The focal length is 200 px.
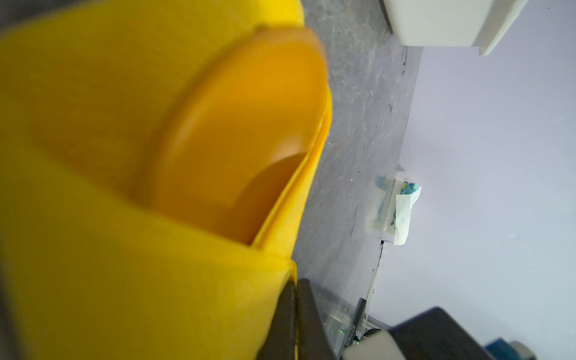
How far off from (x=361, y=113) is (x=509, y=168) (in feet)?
1.653

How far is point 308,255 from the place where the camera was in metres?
0.114

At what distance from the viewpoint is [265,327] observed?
7.2 cm

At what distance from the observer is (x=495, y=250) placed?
0.477 m

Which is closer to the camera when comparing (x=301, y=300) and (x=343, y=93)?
(x=301, y=300)

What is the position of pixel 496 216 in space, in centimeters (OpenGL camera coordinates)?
(46.5, -8.3, -46.0)

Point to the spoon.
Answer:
(249, 124)

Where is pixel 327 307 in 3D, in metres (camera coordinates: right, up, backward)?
(0.031, -0.107, -0.179)

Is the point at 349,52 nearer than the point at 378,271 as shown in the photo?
Yes

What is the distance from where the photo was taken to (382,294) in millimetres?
654

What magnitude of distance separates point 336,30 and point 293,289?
105mm

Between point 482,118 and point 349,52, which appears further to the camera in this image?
point 482,118

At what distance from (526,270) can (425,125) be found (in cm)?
37.5

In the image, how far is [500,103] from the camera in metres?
0.417

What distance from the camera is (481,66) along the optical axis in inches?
16.56

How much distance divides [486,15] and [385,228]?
0.491 metres

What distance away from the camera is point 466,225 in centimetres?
49.5

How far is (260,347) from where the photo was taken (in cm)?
6.7
